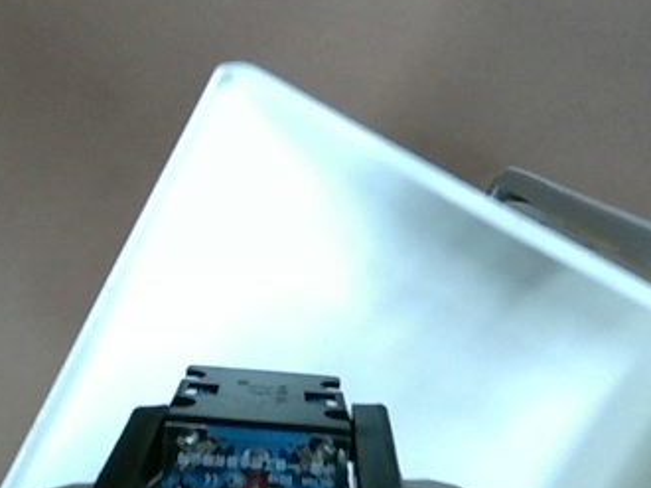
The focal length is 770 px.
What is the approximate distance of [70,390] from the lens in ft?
0.794

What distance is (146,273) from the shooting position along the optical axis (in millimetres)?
234

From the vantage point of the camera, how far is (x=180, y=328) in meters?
0.240

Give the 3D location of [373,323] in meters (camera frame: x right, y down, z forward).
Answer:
(0.015, 0.024, 0.239)

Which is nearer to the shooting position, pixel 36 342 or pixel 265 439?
pixel 265 439

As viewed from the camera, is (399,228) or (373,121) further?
(373,121)

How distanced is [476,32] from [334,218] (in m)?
0.254

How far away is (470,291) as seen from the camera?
0.764ft

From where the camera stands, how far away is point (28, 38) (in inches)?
17.09

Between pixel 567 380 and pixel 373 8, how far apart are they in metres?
0.270

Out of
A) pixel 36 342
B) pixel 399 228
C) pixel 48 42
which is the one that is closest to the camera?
pixel 399 228

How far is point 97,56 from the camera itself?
438mm

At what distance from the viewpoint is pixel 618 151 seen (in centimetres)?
45.9

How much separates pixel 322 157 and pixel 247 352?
6.6cm

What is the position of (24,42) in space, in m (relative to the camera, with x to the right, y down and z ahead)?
(-0.177, -0.118, 0.435)

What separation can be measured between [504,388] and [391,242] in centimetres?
5.7

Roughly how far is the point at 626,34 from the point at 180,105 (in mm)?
267

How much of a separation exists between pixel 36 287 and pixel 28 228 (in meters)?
0.038

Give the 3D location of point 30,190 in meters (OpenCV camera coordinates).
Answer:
(-0.179, -0.033, 0.457)

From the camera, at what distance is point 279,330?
0.792ft

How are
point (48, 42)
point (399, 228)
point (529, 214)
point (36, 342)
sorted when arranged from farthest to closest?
point (36, 342)
point (48, 42)
point (529, 214)
point (399, 228)

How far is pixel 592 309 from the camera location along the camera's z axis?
229 mm
